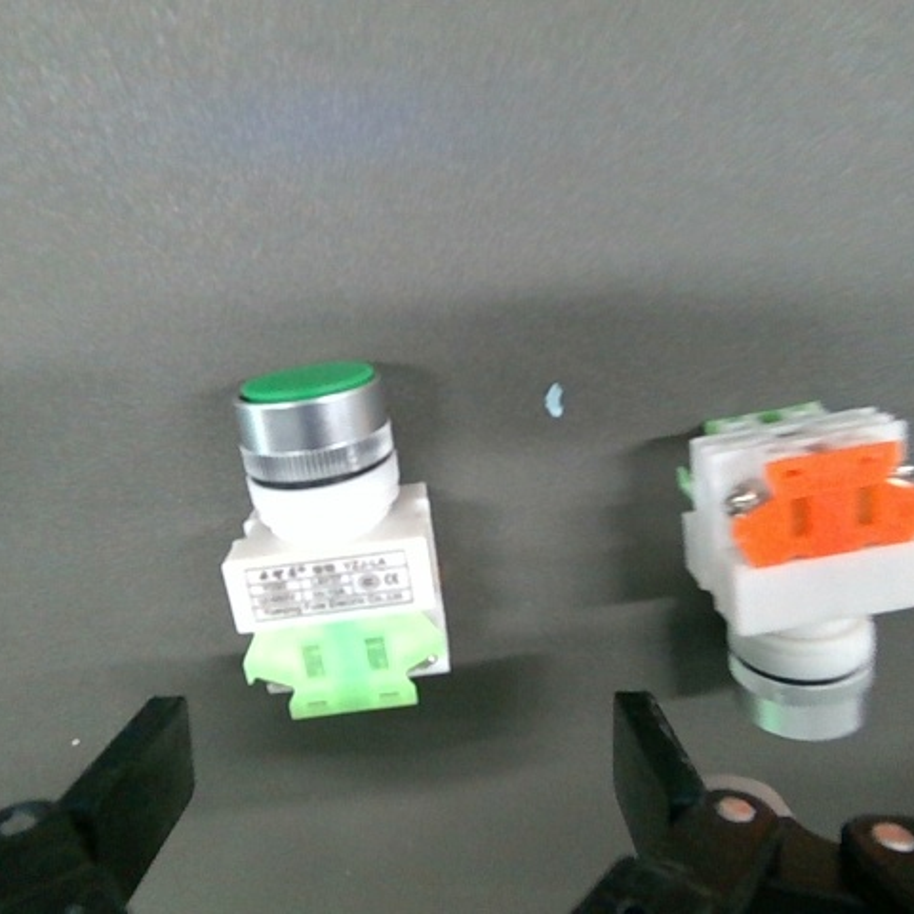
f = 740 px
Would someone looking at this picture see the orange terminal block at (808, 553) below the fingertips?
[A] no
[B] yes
A

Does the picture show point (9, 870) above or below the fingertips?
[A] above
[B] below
B

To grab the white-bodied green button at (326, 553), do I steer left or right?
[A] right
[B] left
B

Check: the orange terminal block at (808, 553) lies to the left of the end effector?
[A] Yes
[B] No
B

